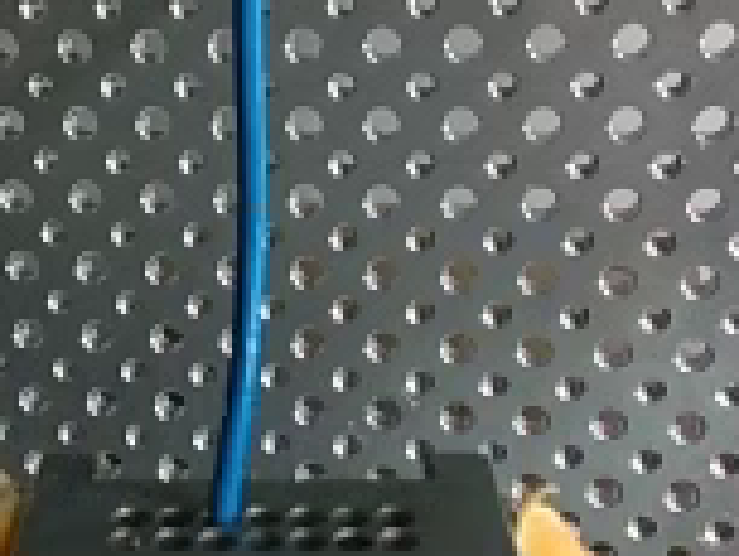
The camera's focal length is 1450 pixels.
depth of pixel x=21, y=311 400 mm
How far off is pixel x=369, y=161 from whoever took this picture? 377 mm
Estimate the camera's range to pixel x=287, y=128. 376 mm
How far off is pixel x=21, y=70 from whoever took this picture? 379 mm
Need depth of pixel x=326, y=16 from the camera. 367 mm
Report the depth value at pixel x=606, y=384. 390 mm
